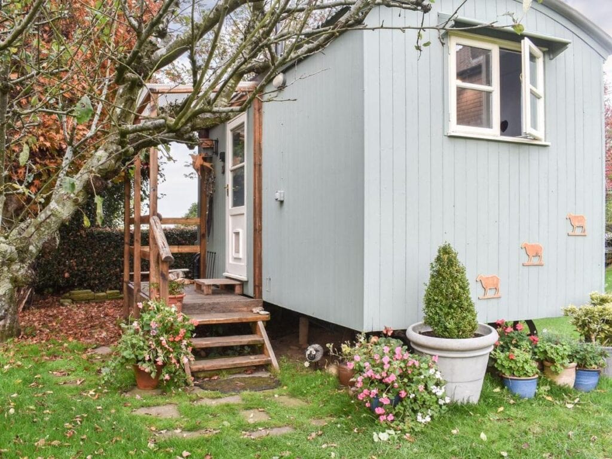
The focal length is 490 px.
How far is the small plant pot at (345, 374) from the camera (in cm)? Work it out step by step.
Edges: (345, 364), (345, 386)
True span ≈ 20.3 cm
Span in the image = 386 - 364 = 22 px
Depth = focal length * true span / span in the image = 490 * 20.3 / 22 = 452.1 cm
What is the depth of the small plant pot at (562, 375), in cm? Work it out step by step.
Edges: (543, 372), (575, 372)
True span ≈ 28.5 cm
Span in the image = 575 - 543 = 32 px
Depth = focal length * true span / span in the image = 490 * 28.5 / 32 = 436.4 cm
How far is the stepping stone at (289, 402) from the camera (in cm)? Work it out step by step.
Edges: (275, 398), (306, 405)
True span ≈ 27.3 cm
Span in the image = sqrt((306 - 275)^2 + (405 - 398)^2) = 32 px
Depth = focal length * true span / span in the image = 490 * 27.3 / 32 = 418.0 cm
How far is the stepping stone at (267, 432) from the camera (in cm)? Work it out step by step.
Edges: (242, 435), (293, 429)
True span ≈ 36.6 cm
Span in the image = sqrt((293 - 242)^2 + (435 - 429)^2) = 51 px
Depth = focal length * true span / span in the image = 490 * 36.6 / 51 = 351.6 cm
